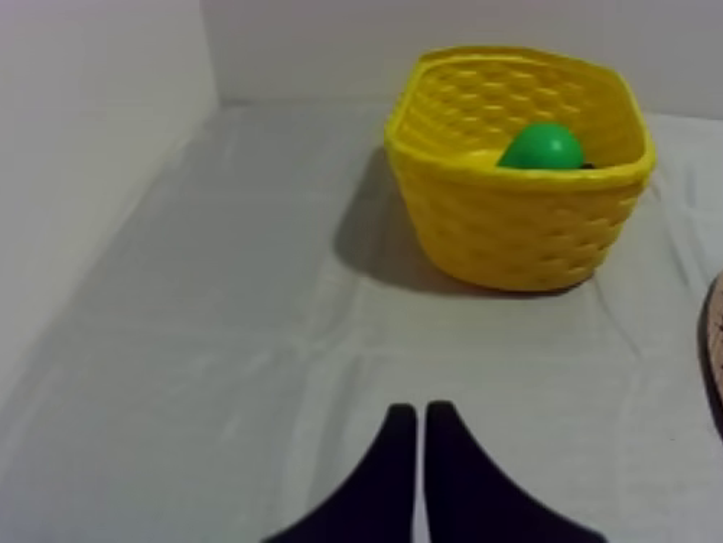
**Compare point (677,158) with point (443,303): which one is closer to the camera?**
Point (443,303)

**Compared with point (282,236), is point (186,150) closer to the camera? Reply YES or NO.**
NO

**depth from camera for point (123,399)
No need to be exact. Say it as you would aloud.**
Thirty-six centimetres

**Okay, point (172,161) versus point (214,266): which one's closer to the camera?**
Point (214,266)

